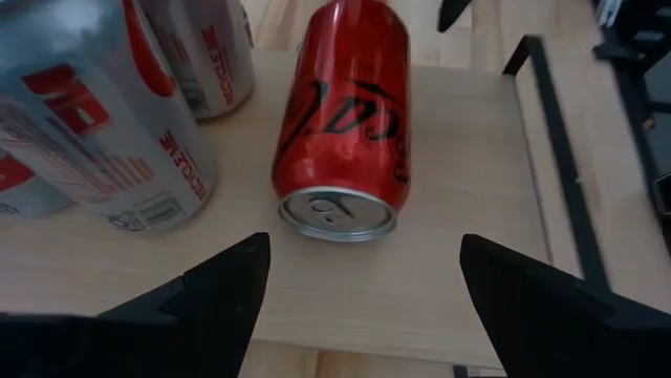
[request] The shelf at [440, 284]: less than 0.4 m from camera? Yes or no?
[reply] yes
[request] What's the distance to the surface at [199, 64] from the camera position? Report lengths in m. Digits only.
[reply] 0.176
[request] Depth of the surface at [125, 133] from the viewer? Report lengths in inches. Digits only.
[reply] 4.6
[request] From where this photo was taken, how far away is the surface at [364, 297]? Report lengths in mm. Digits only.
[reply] 174
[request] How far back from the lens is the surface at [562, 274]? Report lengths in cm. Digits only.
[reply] 7.6
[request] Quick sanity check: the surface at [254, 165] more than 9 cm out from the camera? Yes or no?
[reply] yes
